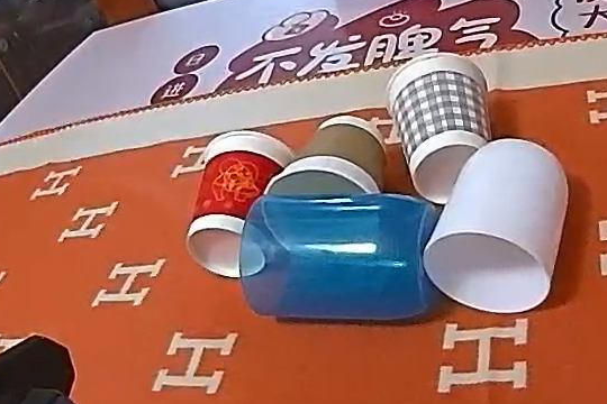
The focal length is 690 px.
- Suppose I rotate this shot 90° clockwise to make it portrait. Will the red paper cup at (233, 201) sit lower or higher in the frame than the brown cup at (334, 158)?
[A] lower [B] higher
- [B] higher
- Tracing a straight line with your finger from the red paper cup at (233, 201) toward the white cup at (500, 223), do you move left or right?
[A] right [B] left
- [A] right
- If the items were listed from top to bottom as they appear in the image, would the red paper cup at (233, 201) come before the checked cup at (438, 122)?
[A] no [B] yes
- [A] no
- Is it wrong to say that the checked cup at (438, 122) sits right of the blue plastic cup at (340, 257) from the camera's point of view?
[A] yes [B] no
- [B] no
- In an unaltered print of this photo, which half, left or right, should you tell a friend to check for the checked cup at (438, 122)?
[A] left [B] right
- [B] right
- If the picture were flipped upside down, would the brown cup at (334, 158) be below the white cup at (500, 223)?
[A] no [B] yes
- [B] yes
